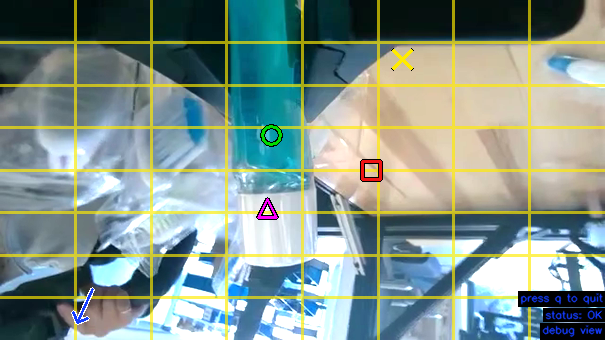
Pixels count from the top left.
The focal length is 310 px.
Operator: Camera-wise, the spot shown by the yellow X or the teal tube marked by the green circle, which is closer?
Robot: The teal tube marked by the green circle.
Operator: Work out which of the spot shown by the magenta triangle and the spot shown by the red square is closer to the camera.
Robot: The spot shown by the magenta triangle.
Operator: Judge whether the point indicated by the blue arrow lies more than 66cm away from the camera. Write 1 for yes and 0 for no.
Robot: 0
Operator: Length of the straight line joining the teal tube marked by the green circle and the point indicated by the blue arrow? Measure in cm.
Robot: About 48.8cm.
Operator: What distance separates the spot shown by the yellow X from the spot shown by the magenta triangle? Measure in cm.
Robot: About 19.5cm.
